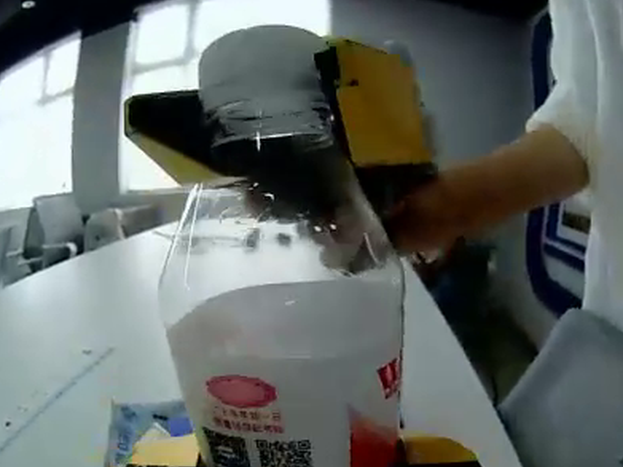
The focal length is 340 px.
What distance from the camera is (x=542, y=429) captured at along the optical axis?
10.57 inches

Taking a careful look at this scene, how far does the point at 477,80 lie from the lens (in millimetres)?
2135

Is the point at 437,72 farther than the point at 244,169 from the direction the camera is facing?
Yes

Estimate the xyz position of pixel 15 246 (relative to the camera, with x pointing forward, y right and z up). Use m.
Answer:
(2.141, -2.602, 0.037)

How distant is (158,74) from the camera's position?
8.024 feet

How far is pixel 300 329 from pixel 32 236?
2.566 metres

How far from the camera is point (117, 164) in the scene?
8.334ft

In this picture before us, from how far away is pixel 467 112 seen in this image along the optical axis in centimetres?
219.6

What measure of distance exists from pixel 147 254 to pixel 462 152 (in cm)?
214.9

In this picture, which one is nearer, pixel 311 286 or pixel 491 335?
pixel 311 286

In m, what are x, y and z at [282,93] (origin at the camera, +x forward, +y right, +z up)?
(0.067, -0.006, 0.030)

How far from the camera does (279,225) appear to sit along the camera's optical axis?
0.067 meters

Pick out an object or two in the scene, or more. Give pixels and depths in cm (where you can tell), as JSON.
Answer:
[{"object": "clear water bottle", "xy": [292, 381]}, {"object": "long white strip", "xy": [45, 402], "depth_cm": 29.1}, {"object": "blue packet", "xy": [137, 429], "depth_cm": 26.7}]

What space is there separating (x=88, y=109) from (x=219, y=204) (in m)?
3.347

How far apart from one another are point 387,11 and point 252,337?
9.136ft

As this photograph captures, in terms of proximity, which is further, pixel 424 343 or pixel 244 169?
pixel 424 343

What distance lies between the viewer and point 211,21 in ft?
7.642

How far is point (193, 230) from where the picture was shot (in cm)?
7.2
